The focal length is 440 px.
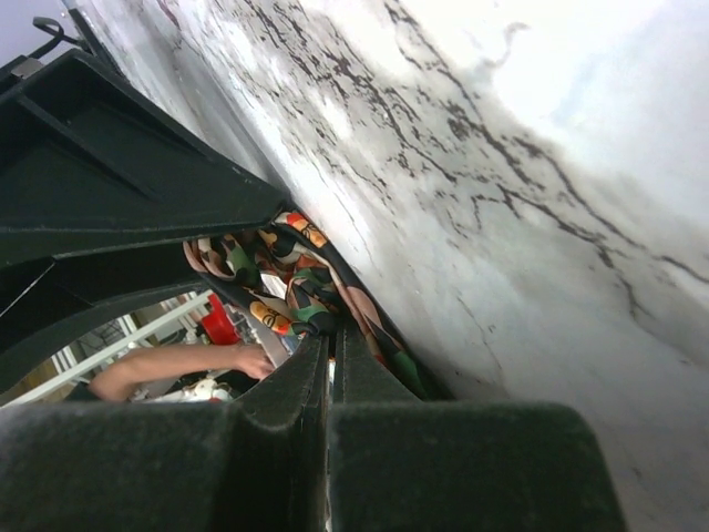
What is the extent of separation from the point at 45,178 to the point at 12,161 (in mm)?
12

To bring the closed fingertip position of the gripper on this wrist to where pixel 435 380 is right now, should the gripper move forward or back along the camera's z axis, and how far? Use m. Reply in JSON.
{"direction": "back", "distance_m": 0.032}

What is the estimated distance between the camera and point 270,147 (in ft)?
0.433

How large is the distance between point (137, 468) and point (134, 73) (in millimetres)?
374

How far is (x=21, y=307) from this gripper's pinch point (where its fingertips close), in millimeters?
116

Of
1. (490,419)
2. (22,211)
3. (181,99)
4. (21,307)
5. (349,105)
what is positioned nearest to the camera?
(490,419)

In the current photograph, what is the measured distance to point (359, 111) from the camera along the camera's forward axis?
7.6 centimetres

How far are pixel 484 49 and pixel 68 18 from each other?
0.637 metres

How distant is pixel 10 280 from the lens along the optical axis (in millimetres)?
160

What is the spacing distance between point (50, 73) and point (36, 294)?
0.078 meters

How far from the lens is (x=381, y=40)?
0.198 ft

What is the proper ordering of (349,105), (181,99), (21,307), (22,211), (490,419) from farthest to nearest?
1. (181,99)
2. (21,307)
3. (22,211)
4. (349,105)
5. (490,419)

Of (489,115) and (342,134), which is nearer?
(489,115)

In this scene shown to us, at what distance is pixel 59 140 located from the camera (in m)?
0.131

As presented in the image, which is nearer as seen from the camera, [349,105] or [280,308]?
[349,105]

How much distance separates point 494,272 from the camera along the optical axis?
0.067 metres

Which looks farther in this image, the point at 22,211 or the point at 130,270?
the point at 130,270

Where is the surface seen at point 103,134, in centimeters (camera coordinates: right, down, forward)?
(-8.2, -4.3, 13.9)

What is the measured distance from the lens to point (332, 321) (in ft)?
0.420

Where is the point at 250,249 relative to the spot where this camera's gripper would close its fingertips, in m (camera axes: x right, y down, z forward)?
(-0.030, -0.026, 0.000)

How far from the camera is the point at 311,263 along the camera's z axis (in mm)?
140

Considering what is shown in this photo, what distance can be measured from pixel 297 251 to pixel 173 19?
0.303 ft

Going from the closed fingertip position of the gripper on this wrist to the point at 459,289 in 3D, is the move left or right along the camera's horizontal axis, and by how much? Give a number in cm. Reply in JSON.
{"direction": "right", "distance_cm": 2.5}

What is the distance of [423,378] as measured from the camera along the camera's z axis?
119 millimetres

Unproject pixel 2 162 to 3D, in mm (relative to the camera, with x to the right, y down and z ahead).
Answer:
(-106, -32, 128)

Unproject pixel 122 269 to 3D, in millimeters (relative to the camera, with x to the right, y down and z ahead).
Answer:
(-90, 1, 165)

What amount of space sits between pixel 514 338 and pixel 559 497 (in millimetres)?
45
